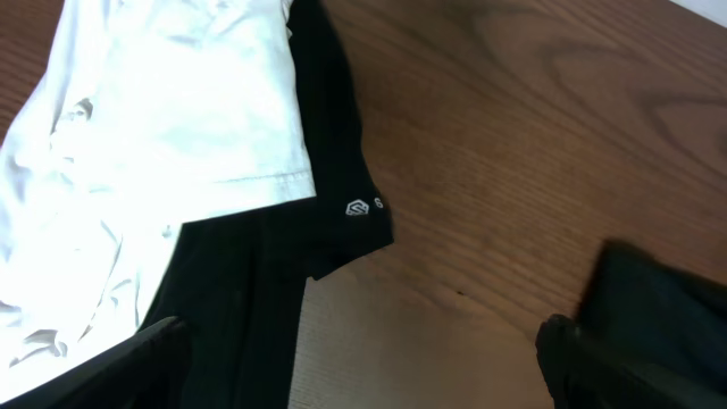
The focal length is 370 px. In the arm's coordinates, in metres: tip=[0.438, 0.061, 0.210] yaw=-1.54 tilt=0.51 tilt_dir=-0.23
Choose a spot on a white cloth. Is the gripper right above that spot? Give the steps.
White cloth: at (152, 145)
Going straight down, the gripper lands at: (330, 258)
Gap right in the image ≈ -0.131 m
Gap up in the image ≈ 0.083 m
Image right, in the arm's axes = (cos(yaw), sin(yaw)) = (cos(-1.54), sin(-1.54)) = (0.031, -1.000)
Image up, in the arm's axes = (-sin(yaw), cos(yaw)) = (1.000, 0.031)
Move = gap right × image right + gap up × image up = -0.131 × (0.031, -1.000) + 0.083 × (1.000, 0.031) = (0.079, 0.134) m
New position = tip + move = (0.438, 0.061) + (0.079, 0.134) = (0.517, 0.195) m
Length of the move = √(0.079² + 0.134²) = 0.156 m
Lined up (within 0.02 m)? 0.156 ≥ 0.02, so no
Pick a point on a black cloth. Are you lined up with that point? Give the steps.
Black cloth: at (248, 255)
Going straight down, the gripper lands at: (330, 258)
Gap right in the image ≈ -0.062 m
Gap up in the image ≈ 0.003 m
Image right, in the arm's axes = (cos(yaw), sin(yaw)) = (cos(-1.54), sin(-1.54)) = (0.031, -1.000)
Image up, in the arm's axes = (-sin(yaw), cos(yaw)) = (1.000, 0.031)
Move = gap right × image right + gap up × image up = -0.062 × (0.031, -1.000) + 0.003 × (1.000, 0.031) = (0.001, 0.062) m
New position = tip + move = (0.438, 0.061) + (0.001, 0.062) = (0.439, 0.123) m
Length of the move = √(0.001² + 0.062²) = 0.062 m
Lined up (within 0.02 m)? 0.062 ≥ 0.02, so no
